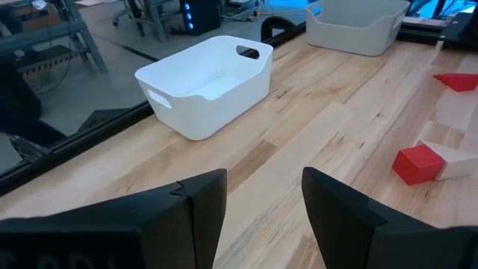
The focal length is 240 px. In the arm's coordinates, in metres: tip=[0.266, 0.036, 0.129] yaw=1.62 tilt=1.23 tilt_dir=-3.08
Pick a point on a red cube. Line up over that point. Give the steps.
Red cube: pixel (419, 164)
Spot straight below the gripper: below the picture
Error right in the picture ≈ 0.173 m
Error up in the picture ≈ 0.106 m
Picture right, in the arm's axes = (cos(yaw), sin(yaw)) = (cos(1.62), sin(1.62)) = (-0.049, 0.999)
Picture up, in the arm's axes = (-sin(yaw), cos(yaw)) = (-0.999, -0.049)
Move = error right · picture right + error up · picture up = 0.173 · (-0.049, 0.999) + 0.106 · (-0.999, -0.049) = (-0.114, 0.168) m
New position = tip + move = (0.266, 0.036) + (-0.114, 0.168) = (0.152, 0.204) m
Length of the move = √((-0.114)² + 0.168²) = 0.203 m
Lined up to begin with (within 0.02 m)? 0.203 ≥ 0.02, so no
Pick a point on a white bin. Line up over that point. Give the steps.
White bin: pixel (203, 85)
Spot straight below the gripper: below the picture
Error right in the picture ≈ -0.091 m
Error up in the picture ≈ 0.365 m
Picture right, in the arm's axes = (cos(yaw), sin(yaw)) = (cos(1.62), sin(1.62)) = (-0.049, 0.999)
Picture up, in the arm's axes = (-sin(yaw), cos(yaw)) = (-0.999, -0.049)
Move = error right · picture right + error up · picture up = -0.091 · (-0.049, 0.999) + 0.365 · (-0.999, -0.049) = (-0.360, -0.109) m
New position = tip + move = (0.266, 0.036) + (-0.360, -0.109) = (-0.094, -0.073) m
Length of the move = √((-0.360)² + (-0.109)²) = 0.376 m
Lined up to begin with (within 0.02 m)? 0.376 ≥ 0.02, so no
